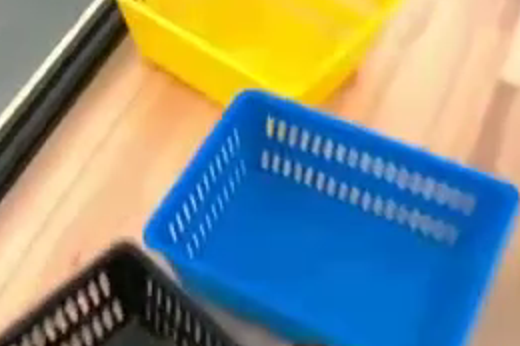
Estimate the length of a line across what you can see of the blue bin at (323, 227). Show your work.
True size ~ 15.1 cm
Edges: (183, 175), (483, 294)
Size in pixels = sqrt((483 - 183)**2 + (294 - 175)**2) = 323 px
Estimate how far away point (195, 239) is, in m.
0.354
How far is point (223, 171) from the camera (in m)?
0.358
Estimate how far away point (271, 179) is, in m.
0.387
